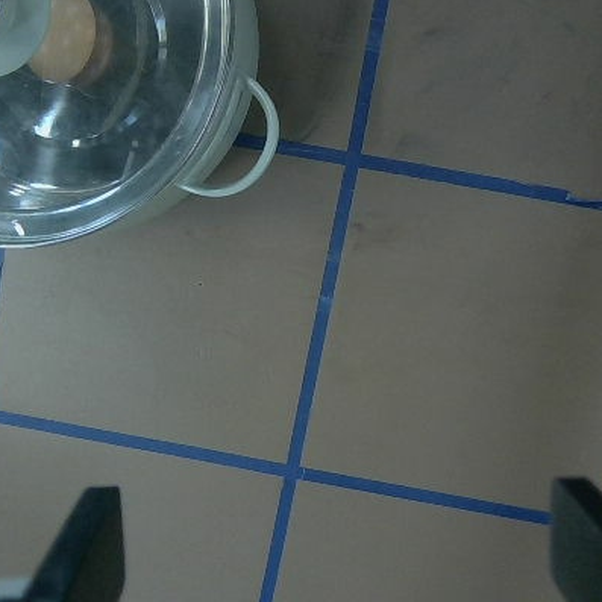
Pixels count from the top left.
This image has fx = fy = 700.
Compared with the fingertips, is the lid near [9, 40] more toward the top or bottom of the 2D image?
Top

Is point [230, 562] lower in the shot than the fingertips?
Yes

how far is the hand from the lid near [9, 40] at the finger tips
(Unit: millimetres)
About 261 mm

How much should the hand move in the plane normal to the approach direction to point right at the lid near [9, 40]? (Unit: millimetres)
Left: 137 mm, then up: 134 mm

